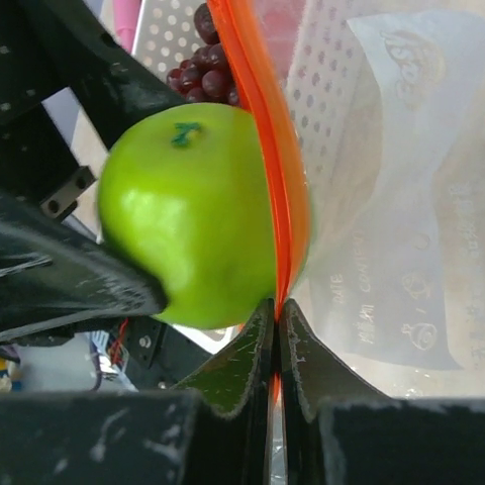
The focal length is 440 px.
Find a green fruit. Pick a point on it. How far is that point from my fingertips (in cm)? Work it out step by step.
Where the fingertips would meet: pixel (278, 306), depth ≈ 14.9 cm
Green fruit: pixel (184, 192), depth ≈ 12.6 cm
Forward = object depth − fingertip depth = 12.6 − 14.9 = -2.3 cm
Right of the fingertips ≈ -2.7 cm
Down from the fingertips ≈ -3.6 cm
Distance = √(forward² + right² + down²) = √((-2.3)² + (-2.7)² + (-3.6)²) = 5.1 cm
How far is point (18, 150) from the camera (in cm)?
17.9
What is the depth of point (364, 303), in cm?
33.6
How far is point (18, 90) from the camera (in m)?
0.172
